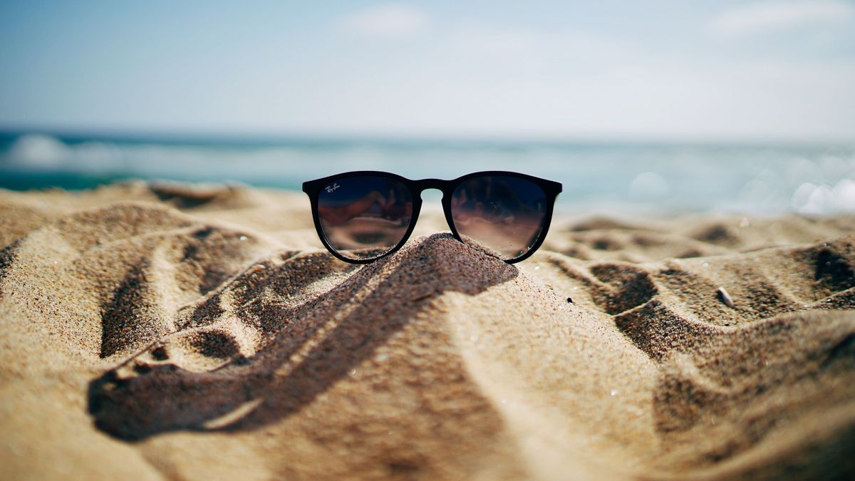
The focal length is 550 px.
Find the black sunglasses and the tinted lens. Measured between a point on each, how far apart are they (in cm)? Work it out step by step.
Black sunglasses: at (397, 204), depth ~ 31.1 cm
Tinted lens: at (499, 214), depth ~ 30.8 cm
Difference in the image plane ~ 5.8 cm
Depth difference = 31.1 - 30.8 = 0.3 cm
Straight-line distance = sqrt(difference in the image plane**2 + depth difference**2) = sqrt(5.8**2 + 0.3**2) = 5.8 cm
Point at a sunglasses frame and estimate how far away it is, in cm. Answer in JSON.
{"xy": [446, 204], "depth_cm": 30.2}
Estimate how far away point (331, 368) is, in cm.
21.6
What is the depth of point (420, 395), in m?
0.200
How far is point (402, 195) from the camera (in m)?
0.309
